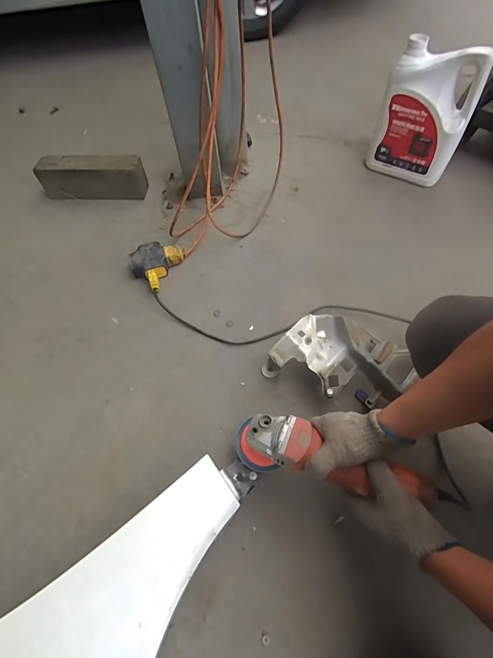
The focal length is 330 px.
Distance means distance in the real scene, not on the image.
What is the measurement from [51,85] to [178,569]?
168.6cm

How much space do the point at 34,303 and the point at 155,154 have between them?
0.615 m

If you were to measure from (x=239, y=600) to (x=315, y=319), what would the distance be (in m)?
0.469

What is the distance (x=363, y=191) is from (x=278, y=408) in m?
0.684

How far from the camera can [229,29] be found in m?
0.710

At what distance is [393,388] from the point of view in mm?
614

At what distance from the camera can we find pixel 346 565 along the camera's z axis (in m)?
0.522

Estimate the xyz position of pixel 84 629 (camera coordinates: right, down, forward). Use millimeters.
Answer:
(-189, 349, 386)

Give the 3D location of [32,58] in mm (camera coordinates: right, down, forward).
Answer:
(-862, -1088, 1338)

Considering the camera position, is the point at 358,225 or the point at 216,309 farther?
the point at 358,225

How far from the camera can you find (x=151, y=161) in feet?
3.548

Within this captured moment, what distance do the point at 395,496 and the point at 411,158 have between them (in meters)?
0.873

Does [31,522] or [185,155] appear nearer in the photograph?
[31,522]

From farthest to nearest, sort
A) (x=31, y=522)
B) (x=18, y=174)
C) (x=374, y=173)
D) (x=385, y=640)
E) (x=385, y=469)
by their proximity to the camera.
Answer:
(x=18, y=174) → (x=374, y=173) → (x=31, y=522) → (x=385, y=640) → (x=385, y=469)

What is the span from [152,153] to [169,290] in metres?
0.595

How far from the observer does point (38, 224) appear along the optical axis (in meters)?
0.948

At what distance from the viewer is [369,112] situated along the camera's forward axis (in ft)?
4.284

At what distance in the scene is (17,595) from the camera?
19.95 inches

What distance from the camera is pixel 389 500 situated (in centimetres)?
41.2

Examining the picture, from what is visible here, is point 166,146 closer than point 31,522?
No

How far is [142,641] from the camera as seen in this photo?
1.285 feet

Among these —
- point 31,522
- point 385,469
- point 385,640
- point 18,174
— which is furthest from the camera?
point 18,174

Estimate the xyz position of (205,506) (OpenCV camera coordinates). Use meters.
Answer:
(-0.060, 0.257, 0.483)
